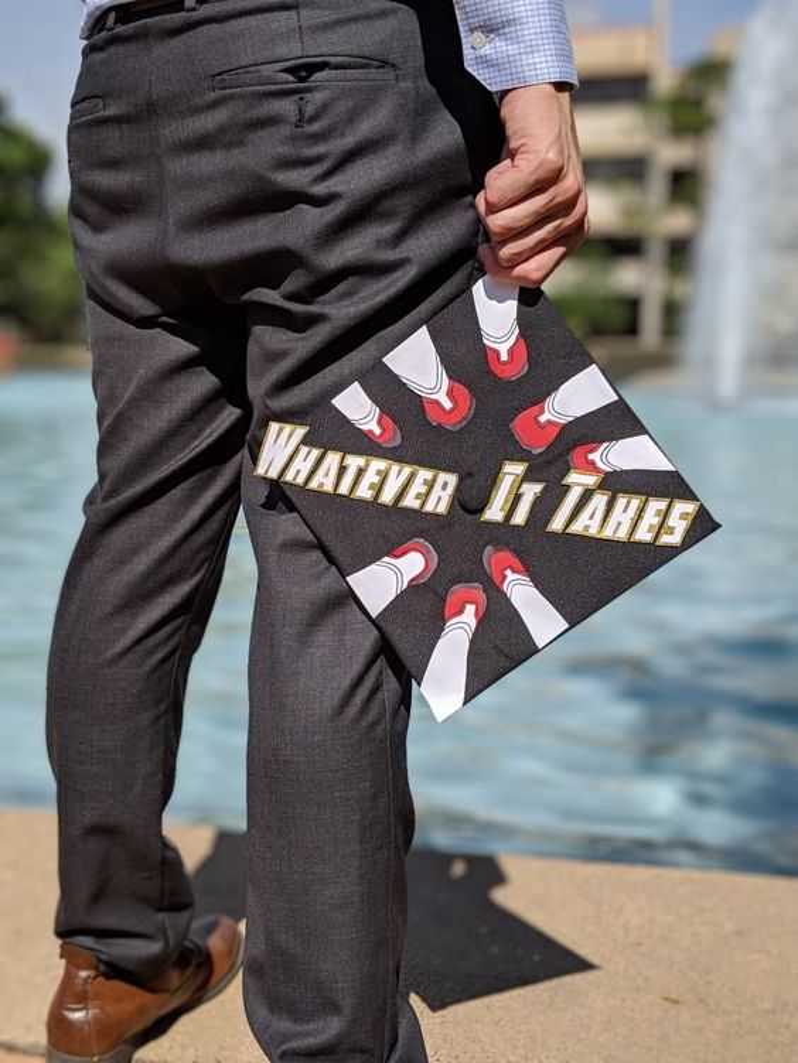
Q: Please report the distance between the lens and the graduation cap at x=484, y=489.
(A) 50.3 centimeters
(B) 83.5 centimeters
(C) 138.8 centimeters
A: C
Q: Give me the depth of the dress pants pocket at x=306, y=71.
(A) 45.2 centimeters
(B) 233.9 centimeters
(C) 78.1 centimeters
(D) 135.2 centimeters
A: D
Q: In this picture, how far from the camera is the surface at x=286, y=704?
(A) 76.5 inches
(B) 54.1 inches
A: B
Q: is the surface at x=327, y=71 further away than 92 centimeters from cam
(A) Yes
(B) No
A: A
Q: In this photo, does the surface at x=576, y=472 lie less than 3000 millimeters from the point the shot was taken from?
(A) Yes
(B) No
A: A
